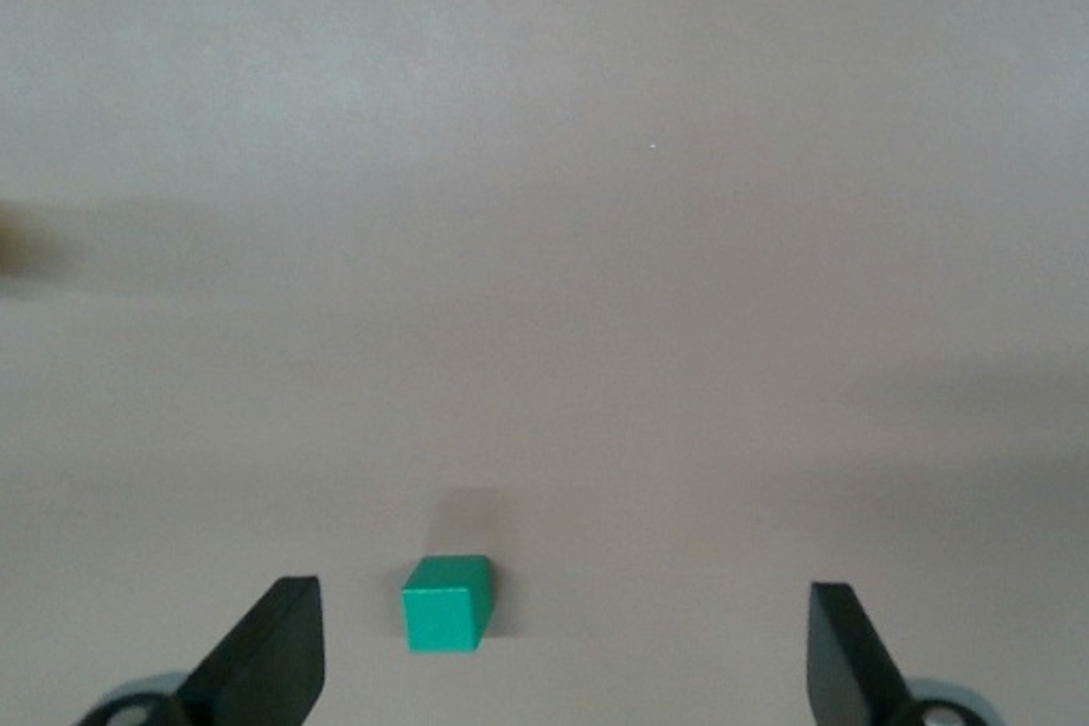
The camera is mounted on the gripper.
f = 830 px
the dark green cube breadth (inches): 2.5
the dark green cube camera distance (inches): 22.3
